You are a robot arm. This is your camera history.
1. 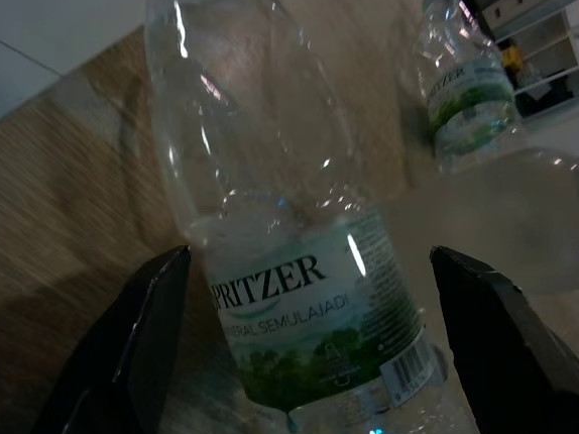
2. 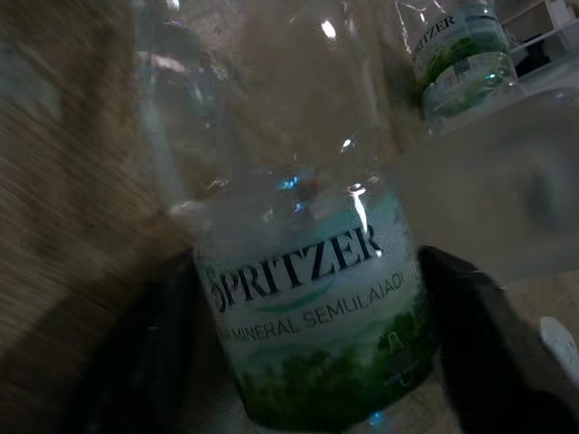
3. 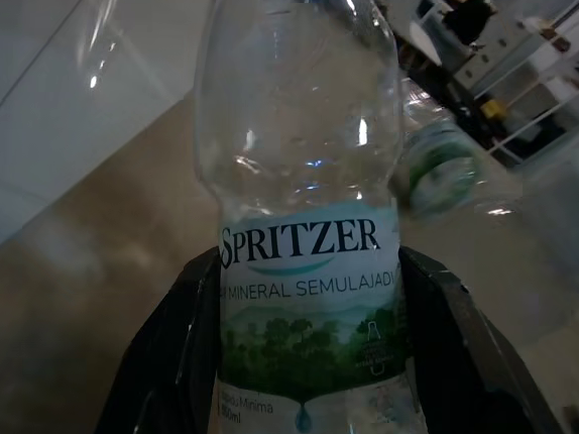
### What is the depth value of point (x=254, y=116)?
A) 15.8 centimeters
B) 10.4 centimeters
B

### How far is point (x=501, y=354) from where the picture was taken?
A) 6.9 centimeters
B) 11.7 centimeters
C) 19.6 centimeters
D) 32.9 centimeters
A

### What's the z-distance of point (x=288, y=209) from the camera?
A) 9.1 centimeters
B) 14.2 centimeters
A

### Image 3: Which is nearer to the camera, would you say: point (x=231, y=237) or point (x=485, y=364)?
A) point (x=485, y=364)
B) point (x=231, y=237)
A

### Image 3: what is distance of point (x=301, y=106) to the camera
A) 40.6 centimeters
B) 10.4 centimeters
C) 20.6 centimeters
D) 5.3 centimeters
B

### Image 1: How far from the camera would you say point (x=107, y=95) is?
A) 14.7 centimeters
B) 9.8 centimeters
A

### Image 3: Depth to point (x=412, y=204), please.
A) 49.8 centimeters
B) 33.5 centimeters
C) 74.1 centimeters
B

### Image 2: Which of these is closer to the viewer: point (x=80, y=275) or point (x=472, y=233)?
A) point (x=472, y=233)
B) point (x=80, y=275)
B

